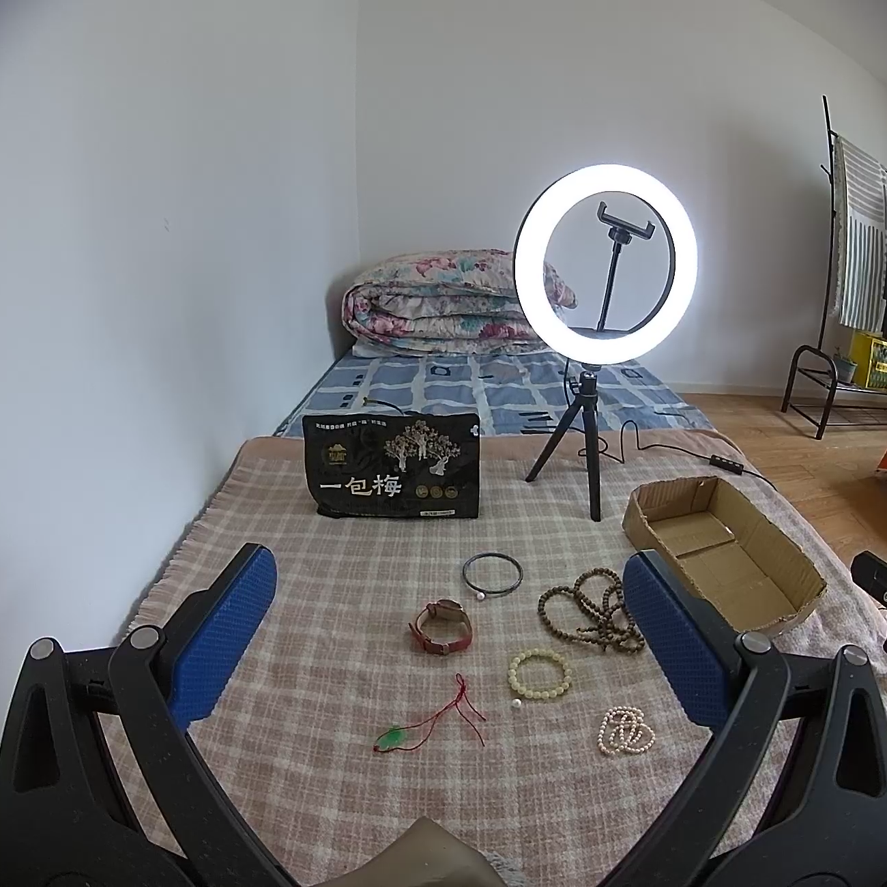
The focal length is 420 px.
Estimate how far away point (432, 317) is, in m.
1.29
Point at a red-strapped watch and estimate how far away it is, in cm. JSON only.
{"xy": [449, 611], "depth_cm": 40.6}
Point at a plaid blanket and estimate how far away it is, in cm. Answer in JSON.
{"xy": [331, 669], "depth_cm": 34.9}
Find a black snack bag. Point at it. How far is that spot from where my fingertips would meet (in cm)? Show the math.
Where the fingertips would meet: pixel (443, 540), depth ~ 13.1 cm
Black snack bag: pixel (369, 463), depth ~ 55.2 cm
Ahead = object depth - fingertip depth = 55.2 - 13.1 = 42.1 cm
Right of the fingertips ~ -9.9 cm
Down from the fingertips ~ 0.9 cm
Distance = sqrt(ahead**2 + right**2 + down**2) = sqrt(42.1**2 + (-9.9)**2 + 0.9**2) = 43.3 cm
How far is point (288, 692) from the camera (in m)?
0.32
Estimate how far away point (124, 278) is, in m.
0.38
